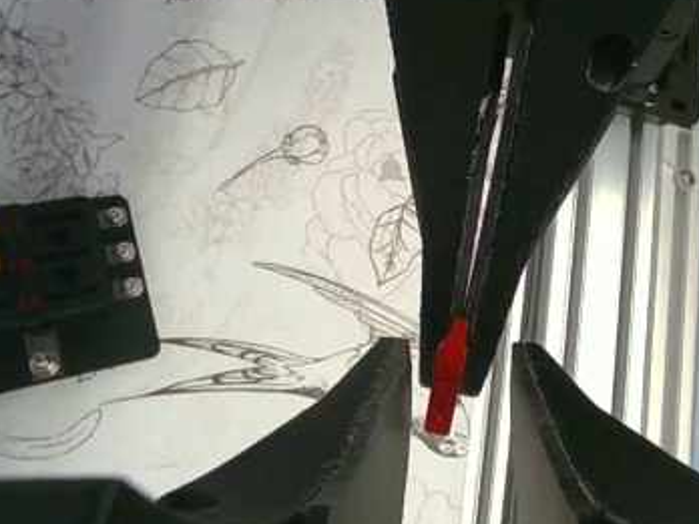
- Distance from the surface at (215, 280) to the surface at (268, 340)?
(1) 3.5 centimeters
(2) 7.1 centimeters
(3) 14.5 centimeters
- (1)
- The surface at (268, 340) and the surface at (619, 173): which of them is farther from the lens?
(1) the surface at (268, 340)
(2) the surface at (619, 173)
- (2)
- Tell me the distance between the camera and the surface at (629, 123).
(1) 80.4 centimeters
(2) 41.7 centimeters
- (2)
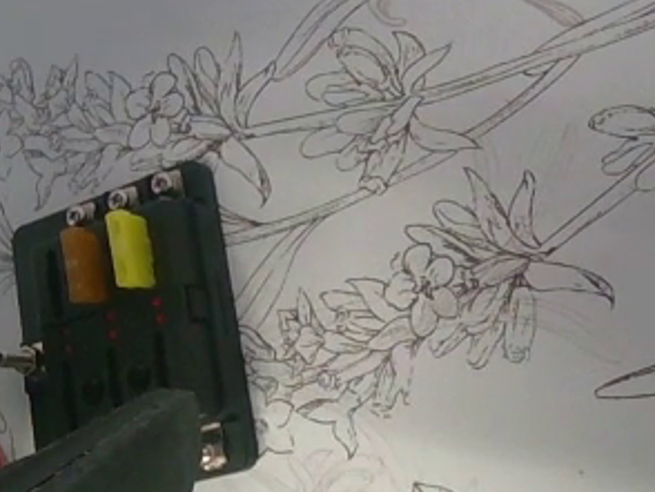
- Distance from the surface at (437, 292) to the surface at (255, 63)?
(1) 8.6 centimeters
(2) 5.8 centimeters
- (1)
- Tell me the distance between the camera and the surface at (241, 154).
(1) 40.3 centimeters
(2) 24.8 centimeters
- (2)
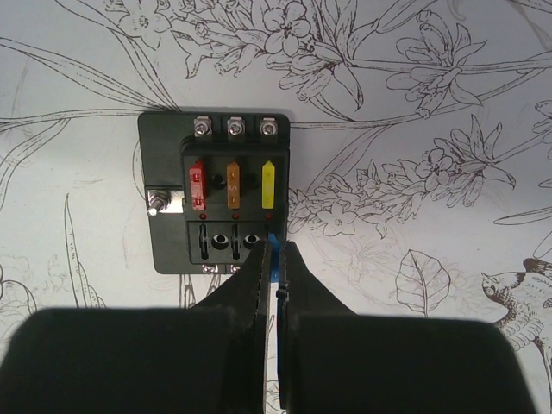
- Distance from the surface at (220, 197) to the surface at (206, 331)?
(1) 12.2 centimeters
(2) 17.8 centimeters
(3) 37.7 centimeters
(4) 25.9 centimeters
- (1)
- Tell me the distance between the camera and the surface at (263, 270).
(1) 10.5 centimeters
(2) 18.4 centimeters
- (1)
